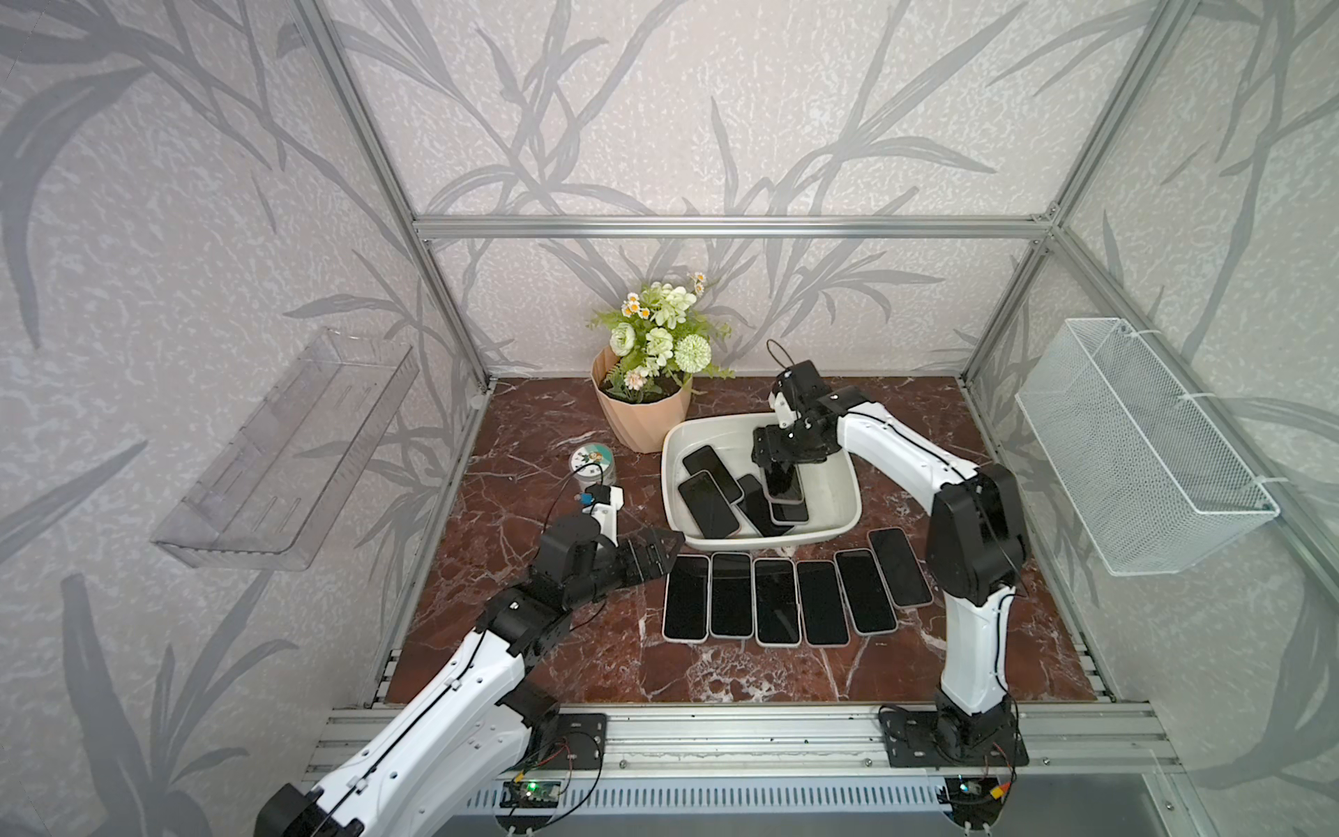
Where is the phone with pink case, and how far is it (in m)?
(687, 581), 0.901 m
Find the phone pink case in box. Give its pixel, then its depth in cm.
(824, 624), 85.4 cm
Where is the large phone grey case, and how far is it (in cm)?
(862, 584), 89.6 cm
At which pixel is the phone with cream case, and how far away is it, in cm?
(776, 590), 88.6 cm
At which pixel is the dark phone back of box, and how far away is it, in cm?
(705, 459), 107.3 cm
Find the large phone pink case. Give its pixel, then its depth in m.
(713, 516), 0.966 m
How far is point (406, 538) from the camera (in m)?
0.973
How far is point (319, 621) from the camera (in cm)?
76.2
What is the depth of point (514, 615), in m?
0.562
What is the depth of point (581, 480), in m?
0.969
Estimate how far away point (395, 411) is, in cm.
74.7
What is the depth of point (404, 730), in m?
0.456
